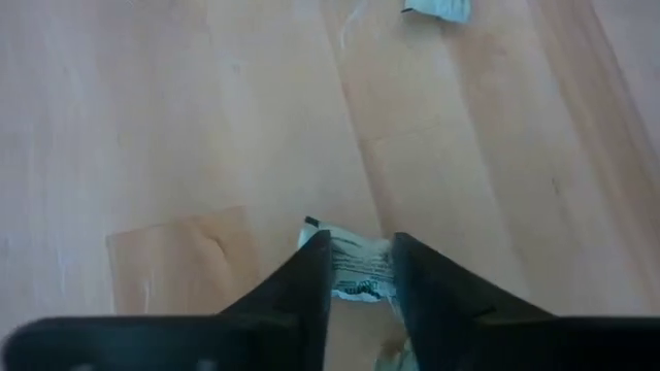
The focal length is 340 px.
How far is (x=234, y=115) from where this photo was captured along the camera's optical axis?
114 mm

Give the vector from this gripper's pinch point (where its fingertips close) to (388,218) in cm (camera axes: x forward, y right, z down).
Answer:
(0.6, 0.9, -0.9)

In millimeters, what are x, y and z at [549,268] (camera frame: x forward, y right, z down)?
(122, 79, 29)

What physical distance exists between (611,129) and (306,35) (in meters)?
0.129

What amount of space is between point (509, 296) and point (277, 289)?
46mm

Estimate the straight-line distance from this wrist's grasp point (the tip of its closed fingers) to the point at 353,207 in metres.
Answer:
0.014

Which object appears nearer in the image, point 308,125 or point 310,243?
point 310,243

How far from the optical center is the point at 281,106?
0.117m

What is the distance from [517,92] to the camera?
13.2cm

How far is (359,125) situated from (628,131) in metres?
0.114

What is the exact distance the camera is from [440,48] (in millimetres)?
130

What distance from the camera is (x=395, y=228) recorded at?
0.380ft

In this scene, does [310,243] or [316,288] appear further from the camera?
[310,243]

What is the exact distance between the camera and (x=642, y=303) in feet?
0.409

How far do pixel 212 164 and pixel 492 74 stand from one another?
0.112 meters

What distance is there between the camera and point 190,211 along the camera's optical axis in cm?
10.7

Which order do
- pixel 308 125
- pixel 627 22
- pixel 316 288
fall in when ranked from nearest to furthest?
pixel 316 288
pixel 308 125
pixel 627 22

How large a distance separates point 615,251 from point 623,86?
71mm

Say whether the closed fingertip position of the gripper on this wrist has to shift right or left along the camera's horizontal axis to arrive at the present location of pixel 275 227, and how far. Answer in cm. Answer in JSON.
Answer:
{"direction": "left", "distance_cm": 2.9}

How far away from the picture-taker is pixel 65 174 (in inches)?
4.06

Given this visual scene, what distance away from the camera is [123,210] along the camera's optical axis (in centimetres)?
10.4

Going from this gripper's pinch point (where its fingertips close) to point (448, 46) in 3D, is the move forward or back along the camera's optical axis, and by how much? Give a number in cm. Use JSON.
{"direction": "forward", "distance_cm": 2.2}

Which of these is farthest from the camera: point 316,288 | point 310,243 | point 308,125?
point 308,125

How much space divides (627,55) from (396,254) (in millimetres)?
140

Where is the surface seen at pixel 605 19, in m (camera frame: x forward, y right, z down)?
(0.145, 0.120, -0.074)

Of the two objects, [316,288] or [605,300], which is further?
[605,300]

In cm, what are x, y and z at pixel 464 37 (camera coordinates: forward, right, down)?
(13.3, 5.3, -6.1)
